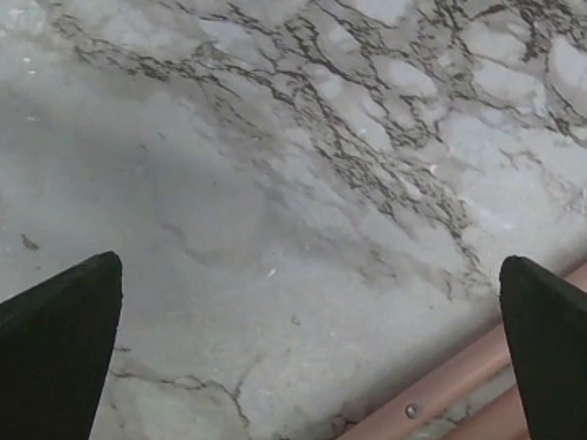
the legs at column 496, row 426 distance to camera	218 millimetres
the surface at column 220, row 354 camera distance	223 millimetres
d(the legs at column 496, row 426, the surface at column 301, row 385)	70 millimetres
the surface at column 73, row 319 or the surface at column 174, row 78 in front	the surface at column 73, row 319
camera depth of the surface at column 301, row 385	234 millimetres
